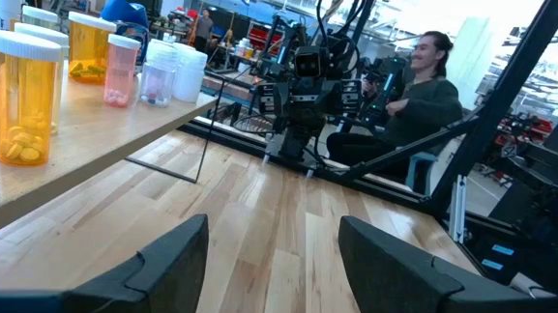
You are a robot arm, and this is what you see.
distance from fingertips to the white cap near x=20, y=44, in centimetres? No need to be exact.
Something like 14 centimetres.
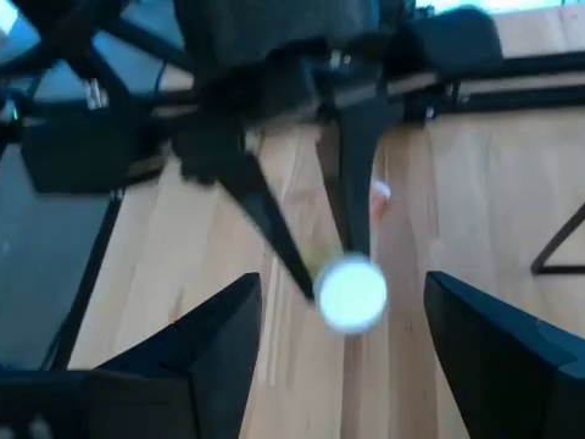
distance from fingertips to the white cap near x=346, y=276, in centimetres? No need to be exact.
Something like 3 centimetres.
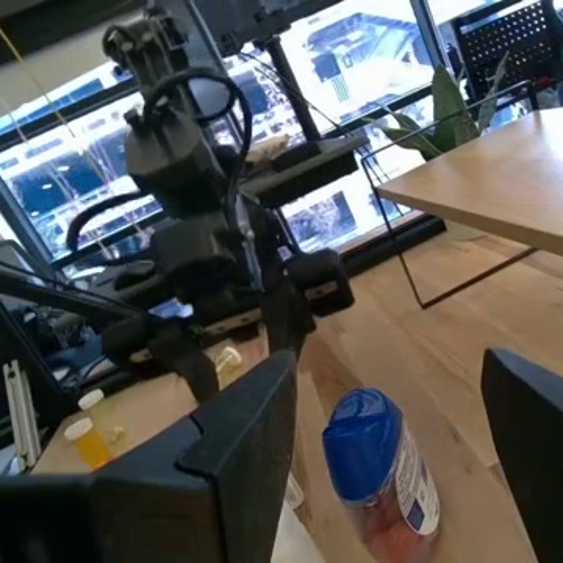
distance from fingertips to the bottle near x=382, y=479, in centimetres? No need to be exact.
Something like 17 centimetres.
